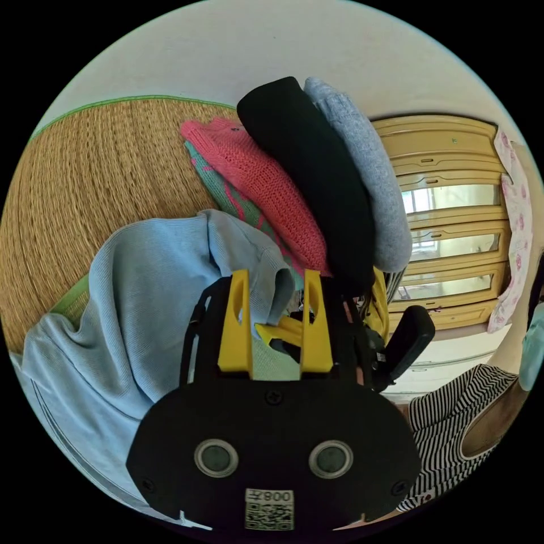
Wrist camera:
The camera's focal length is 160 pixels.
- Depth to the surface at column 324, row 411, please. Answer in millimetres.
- Its depth is about 41 millimetres.
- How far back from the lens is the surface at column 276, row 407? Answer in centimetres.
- The depth is 4.3 centimetres.
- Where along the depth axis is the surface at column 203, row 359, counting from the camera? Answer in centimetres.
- Estimated at 6.4 centimetres.
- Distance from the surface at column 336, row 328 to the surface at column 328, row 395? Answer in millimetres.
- Looks like 38 millimetres.
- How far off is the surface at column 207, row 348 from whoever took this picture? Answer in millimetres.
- That's 69 millimetres.
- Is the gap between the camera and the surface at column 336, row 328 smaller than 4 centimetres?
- No.
